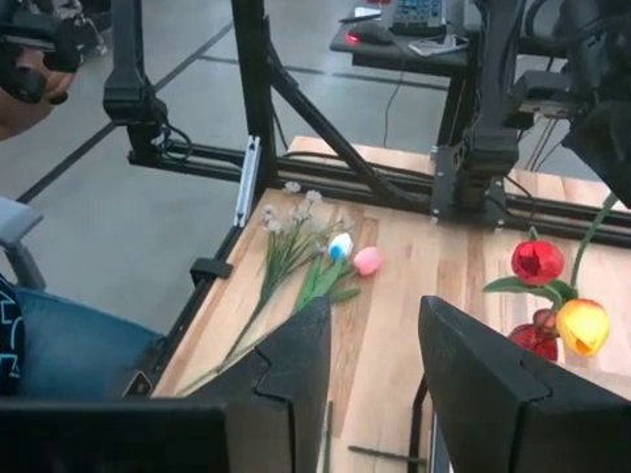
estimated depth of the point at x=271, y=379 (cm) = 6.4
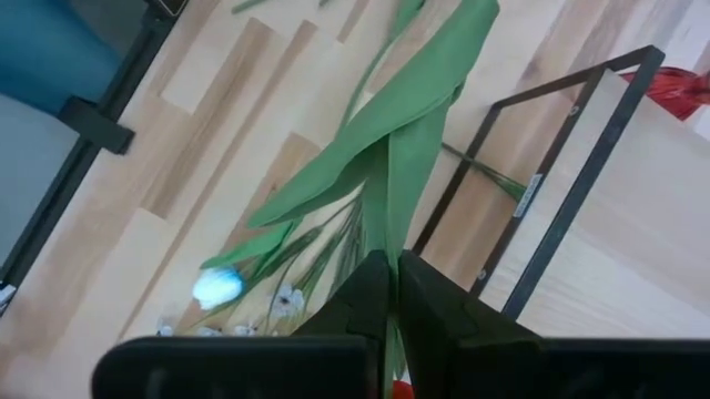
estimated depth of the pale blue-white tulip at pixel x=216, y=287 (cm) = 33.0
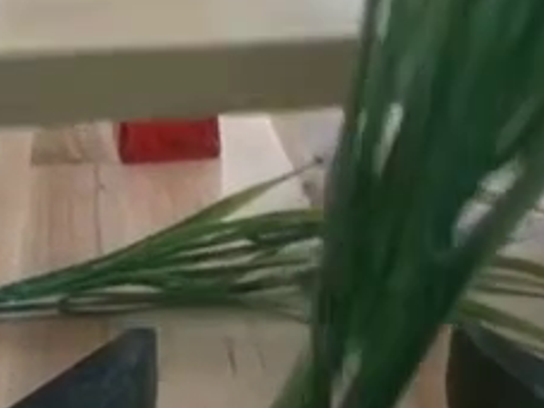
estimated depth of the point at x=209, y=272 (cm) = 30.1
